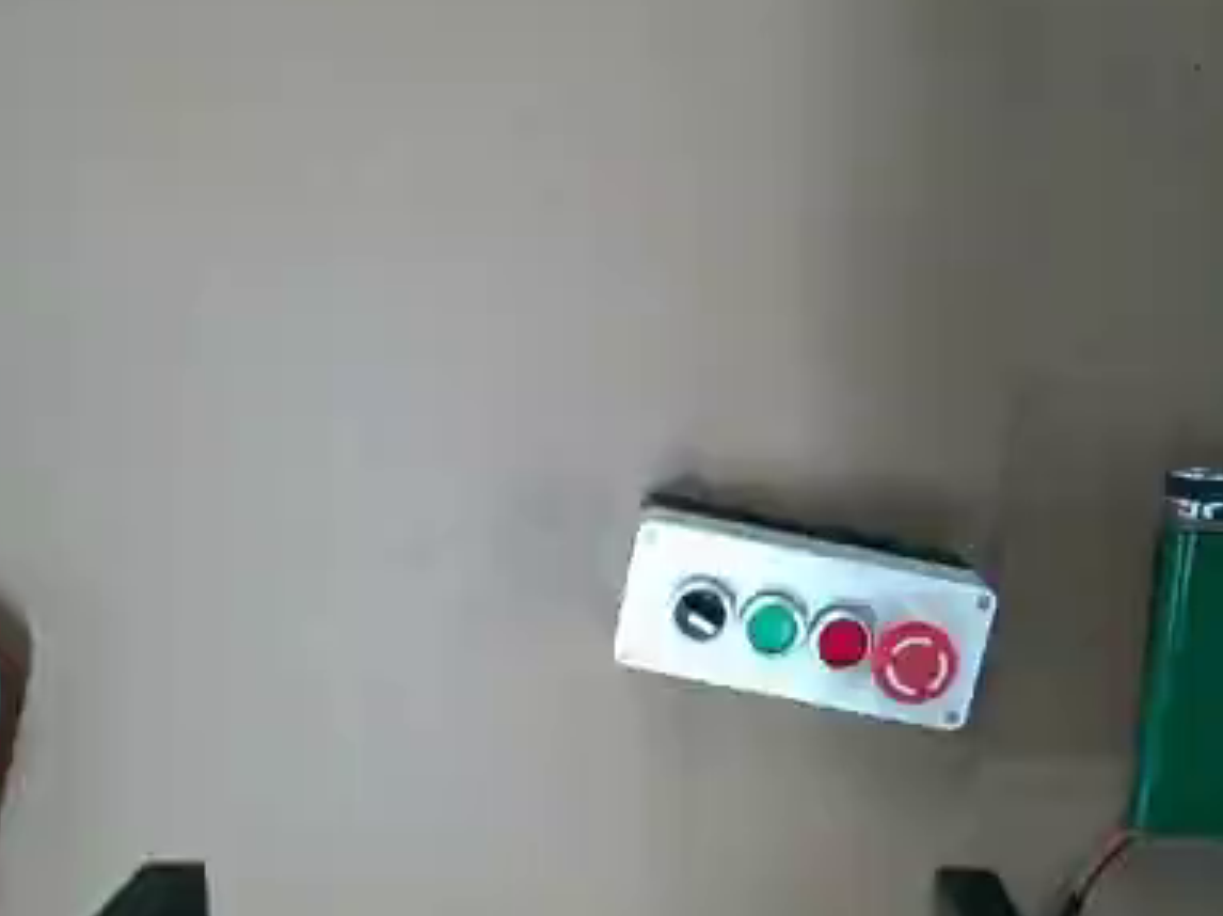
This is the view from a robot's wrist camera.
- Please work out how wide the red button near x=914, y=658 is.
- About 3.6 centimetres.
- Guess how far the green button near x=773, y=626 is from the lens.
- About 56.9 centimetres.
- Camera distance of the red button near x=914, y=658?
- About 56.0 centimetres.
- Could you tell me how far apart the green button near x=773, y=626 and the red button near x=914, y=658 really are?
- About 6.5 centimetres.
